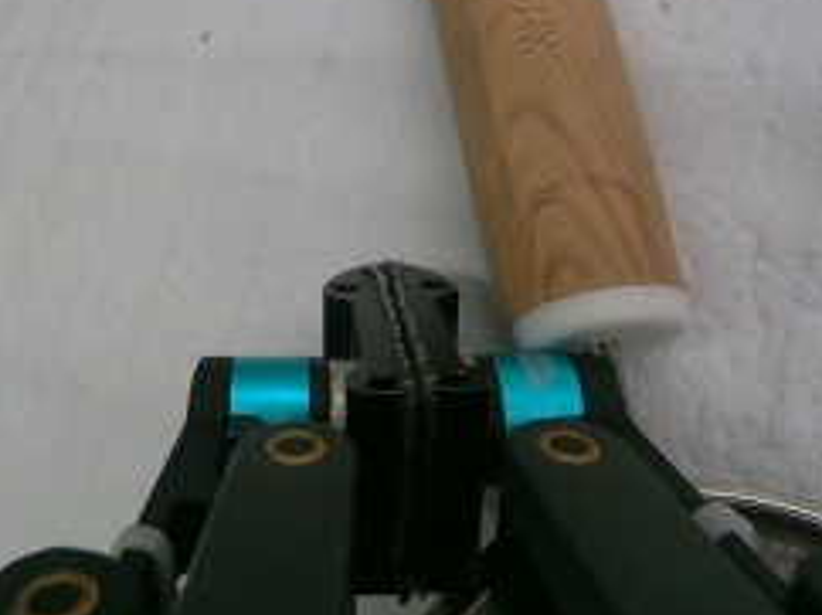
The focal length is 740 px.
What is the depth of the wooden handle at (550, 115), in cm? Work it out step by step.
Physical span ≈ 2.2 cm
Edges: (459, 138), (634, 94)
Span in pixels = √((634 - 459)² + (138 - 94)²) = 180 px
Depth = focal length × physical span / span in pixels = 740 × 2.2 / 180 = 9.0 cm
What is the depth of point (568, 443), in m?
0.069
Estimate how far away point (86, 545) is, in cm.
12.8
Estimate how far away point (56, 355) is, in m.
0.144
